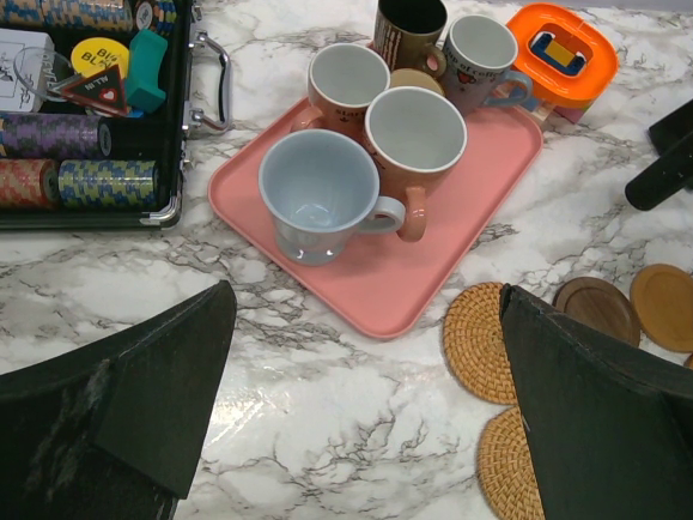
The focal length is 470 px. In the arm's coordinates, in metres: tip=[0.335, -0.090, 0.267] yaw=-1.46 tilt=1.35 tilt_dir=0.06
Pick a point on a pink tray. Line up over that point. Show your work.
Pink tray: pixel (384, 279)
Spot straight below the gripper: (313, 403)
Gap right in the picture: about 0.055 m
Gap up in the picture: about 0.106 m
Picture right, in the arm's axes = (cos(yaw), sin(yaw)) = (cos(-1.46), sin(-1.46)) = (0.111, -0.994)
Picture up, in the arm's axes = (-sin(yaw), cos(yaw)) = (0.994, 0.111)
Move = gap right * picture right + gap up * picture up = 0.055 * (0.111, -0.994) + 0.106 * (0.994, 0.111) = (0.111, -0.043) m
New position = tip + move = (0.335, -0.090) + (0.111, -0.043) = (0.446, -0.133) m
Length of the move = sqrt(0.111^2 + (-0.043)^2) = 0.119 m
Already lined up (within 0.02 m)? 0.119 >= 0.02, so no
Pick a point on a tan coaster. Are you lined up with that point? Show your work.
Tan coaster: pixel (474, 346)
Spot straight below the gripper: (313, 403)
Gap right in the picture: about 0.134 m
Gap up in the picture: about 0.049 m
Picture right, in the arm's axes = (cos(yaw), sin(yaw)) = (cos(-1.46), sin(-1.46)) = (0.111, -0.994)
Picture up, in the arm's axes = (-sin(yaw), cos(yaw)) = (0.994, 0.111)
Move = gap right * picture right + gap up * picture up = 0.134 * (0.111, -0.994) + 0.049 * (0.994, 0.111) = (0.064, -0.128) m
New position = tip + move = (0.335, -0.090) + (0.064, -0.128) = (0.399, -0.218) m
Length of the move = sqrt(0.064^2 + (-0.128)^2) = 0.143 m
Lined up (within 0.02 m)? 0.143 >= 0.02, so no
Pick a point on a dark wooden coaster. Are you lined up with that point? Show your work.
Dark wooden coaster: pixel (591, 301)
Spot straight below the gripper: (313, 403)
Gap right in the picture: about 0.256 m
Gap up in the picture: about 0.096 m
Picture right, in the arm's axes = (cos(yaw), sin(yaw)) = (cos(-1.46), sin(-1.46)) = (0.111, -0.994)
Picture up, in the arm's axes = (-sin(yaw), cos(yaw)) = (0.994, 0.111)
Move = gap right * picture right + gap up * picture up = 0.256 * (0.111, -0.994) + 0.096 * (0.994, 0.111) = (0.124, -0.244) m
New position = tip + move = (0.335, -0.090) + (0.124, -0.244) = (0.459, -0.334) m
Length of the move = sqrt(0.124^2 + (-0.244)^2) = 0.274 m
Lined up (within 0.02 m)? 0.274 >= 0.02, so no
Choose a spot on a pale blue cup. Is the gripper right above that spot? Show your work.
Pale blue cup: pixel (317, 177)
Spot straight below the gripper: (313, 403)
Gap right in the picture: about -0.012 m
Gap up in the picture: about 0.166 m
Picture right, in the arm's axes = (cos(yaw), sin(yaw)) = (cos(-1.46), sin(-1.46)) = (0.111, -0.994)
Picture up, in the arm's axes = (-sin(yaw), cos(yaw)) = (0.994, 0.111)
Move = gap right * picture right + gap up * picture up = -0.012 * (0.111, -0.994) + 0.166 * (0.994, 0.111) = (0.164, 0.030) m
New position = tip + move = (0.335, -0.090) + (0.164, 0.030) = (0.499, -0.060) m
Length of the move = sqrt(0.164^2 + 0.030^2) = 0.167 m
Lined up (within 0.02 m)? 0.167 >= 0.02, so no
